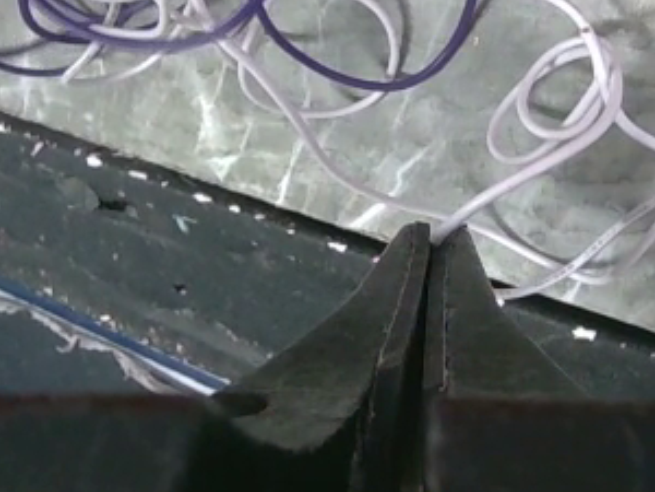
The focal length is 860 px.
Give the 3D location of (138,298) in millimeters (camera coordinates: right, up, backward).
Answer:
(-54, -14, -265)

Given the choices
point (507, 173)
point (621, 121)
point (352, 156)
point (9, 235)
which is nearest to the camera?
point (621, 121)

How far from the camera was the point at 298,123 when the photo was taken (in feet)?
0.646

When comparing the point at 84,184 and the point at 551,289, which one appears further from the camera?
the point at 84,184

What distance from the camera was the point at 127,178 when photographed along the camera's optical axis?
242 mm

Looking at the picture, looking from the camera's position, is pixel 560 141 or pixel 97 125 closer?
pixel 560 141

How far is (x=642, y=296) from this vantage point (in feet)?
0.548

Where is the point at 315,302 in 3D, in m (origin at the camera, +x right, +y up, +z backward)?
(-0.002, -0.014, -0.222)

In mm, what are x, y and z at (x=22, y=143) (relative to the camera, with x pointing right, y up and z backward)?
(-87, 30, -263)

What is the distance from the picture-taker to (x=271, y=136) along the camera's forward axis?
0.205m

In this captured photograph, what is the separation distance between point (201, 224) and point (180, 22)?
57 millimetres

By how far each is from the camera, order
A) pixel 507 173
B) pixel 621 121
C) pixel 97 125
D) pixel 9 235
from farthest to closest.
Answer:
1. pixel 9 235
2. pixel 97 125
3. pixel 507 173
4. pixel 621 121

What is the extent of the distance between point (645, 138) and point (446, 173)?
4.5cm

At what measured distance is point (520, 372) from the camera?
8.3cm

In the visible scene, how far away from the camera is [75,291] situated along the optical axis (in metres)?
0.283

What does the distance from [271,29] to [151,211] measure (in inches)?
3.00

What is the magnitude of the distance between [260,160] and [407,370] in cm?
13.2

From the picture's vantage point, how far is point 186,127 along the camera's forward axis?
221mm

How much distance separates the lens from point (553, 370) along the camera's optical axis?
0.085 metres

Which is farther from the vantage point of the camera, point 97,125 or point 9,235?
point 9,235

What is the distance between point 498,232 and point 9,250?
0.178m

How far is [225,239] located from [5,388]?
0.142m

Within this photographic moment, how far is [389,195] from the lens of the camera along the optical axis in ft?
0.632
